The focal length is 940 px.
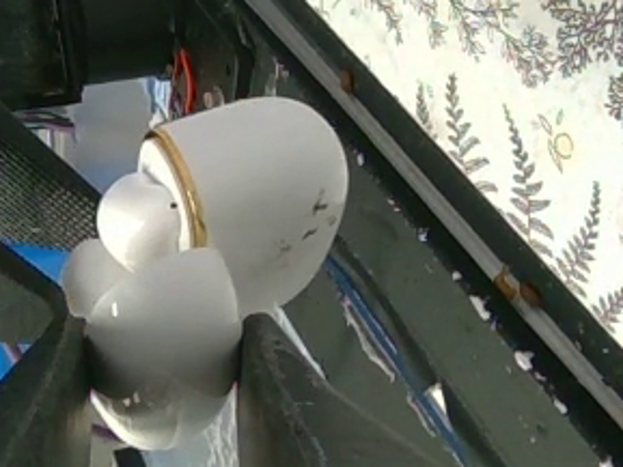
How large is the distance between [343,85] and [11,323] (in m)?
0.263

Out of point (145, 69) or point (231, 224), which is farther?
point (145, 69)

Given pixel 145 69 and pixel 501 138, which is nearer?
pixel 501 138

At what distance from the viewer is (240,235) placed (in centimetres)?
13.6

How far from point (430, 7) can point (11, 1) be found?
0.241m

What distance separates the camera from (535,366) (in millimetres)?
323

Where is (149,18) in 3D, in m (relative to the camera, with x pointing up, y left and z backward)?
(0.122, 0.092, -0.520)

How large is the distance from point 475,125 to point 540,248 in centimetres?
4.8

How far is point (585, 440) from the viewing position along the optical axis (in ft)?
0.999

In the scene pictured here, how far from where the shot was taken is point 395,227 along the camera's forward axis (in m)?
0.382

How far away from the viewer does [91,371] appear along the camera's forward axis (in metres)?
0.128

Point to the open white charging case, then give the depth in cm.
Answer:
(257, 194), 13.6 cm

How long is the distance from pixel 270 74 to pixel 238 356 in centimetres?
34.2

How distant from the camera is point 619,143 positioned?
270 millimetres

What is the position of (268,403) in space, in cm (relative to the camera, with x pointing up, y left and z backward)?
(-1.8, 0.5, -10.2)

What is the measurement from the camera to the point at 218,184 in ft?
0.438

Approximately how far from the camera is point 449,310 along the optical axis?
0.361m

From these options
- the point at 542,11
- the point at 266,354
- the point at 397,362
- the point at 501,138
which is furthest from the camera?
the point at 397,362
